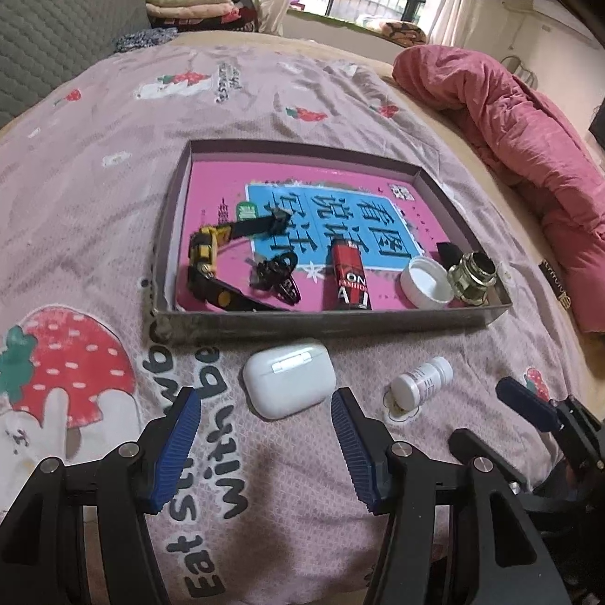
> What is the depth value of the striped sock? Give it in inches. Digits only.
not in frame
> Any white earbud case in view?
yes
